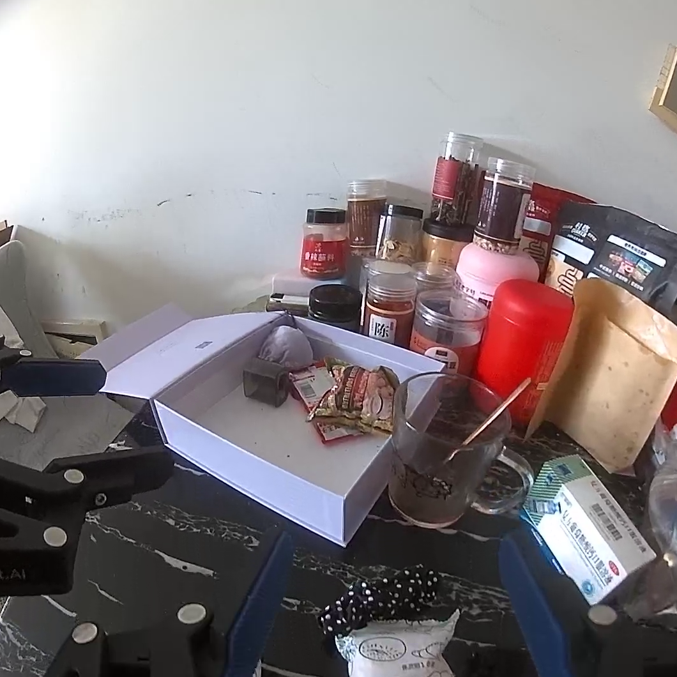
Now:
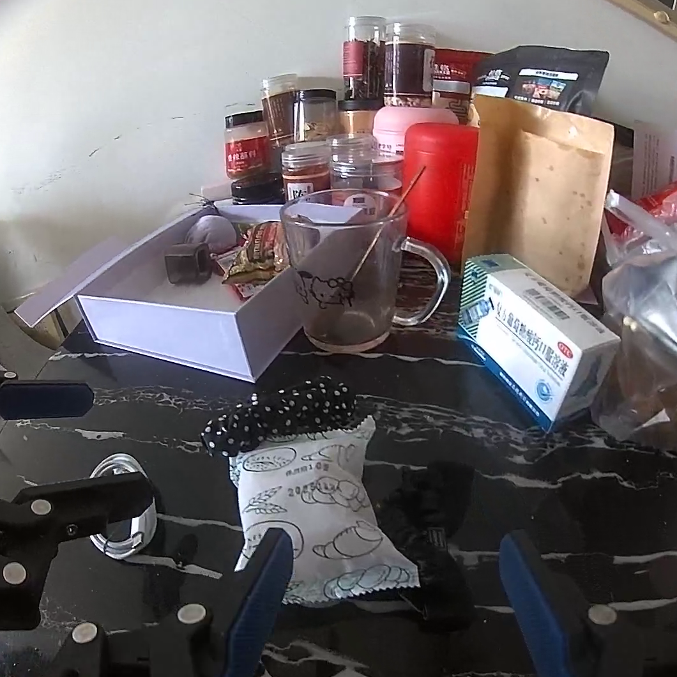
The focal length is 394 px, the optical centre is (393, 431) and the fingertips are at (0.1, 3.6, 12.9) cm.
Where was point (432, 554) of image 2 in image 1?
out of view
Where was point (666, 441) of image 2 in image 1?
[672, 621]
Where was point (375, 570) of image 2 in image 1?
out of view
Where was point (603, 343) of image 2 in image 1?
[643, 563]
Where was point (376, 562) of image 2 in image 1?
out of view
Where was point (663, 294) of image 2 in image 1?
out of view
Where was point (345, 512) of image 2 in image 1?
out of view
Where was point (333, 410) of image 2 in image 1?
[426, 599]
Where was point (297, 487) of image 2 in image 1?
out of view
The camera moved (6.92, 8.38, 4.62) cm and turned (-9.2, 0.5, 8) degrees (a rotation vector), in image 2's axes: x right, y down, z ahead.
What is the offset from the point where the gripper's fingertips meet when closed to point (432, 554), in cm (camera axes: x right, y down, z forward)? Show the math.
Same point in image 1: out of view, so can't triangulate
Depth ≈ 19.6 cm
Right of the camera ≈ 2.0 cm
Down from the camera ≈ 6.3 cm
Offset = (right, down, depth) - fingertips = (2.0, 6.3, 19.6) - (0.1, 3.6, 12.9) = (1.9, 2.7, 6.7) cm
Would the fingertips close on that exact spot? no
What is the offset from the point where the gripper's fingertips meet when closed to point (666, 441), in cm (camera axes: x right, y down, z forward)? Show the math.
Same point in image 1: (672, 621)
Lens distortion: too large to triangulate
Depth ≈ 23.1 cm
Right of the camera ≈ 19.4 cm
Down from the camera ≈ 0.7 cm
Offset = (right, down, depth) - fingertips = (19.4, 0.7, 23.1) - (0.1, 3.6, 12.9) = (19.3, -2.9, 10.2) cm
Would the fingertips close on that exact spot? no
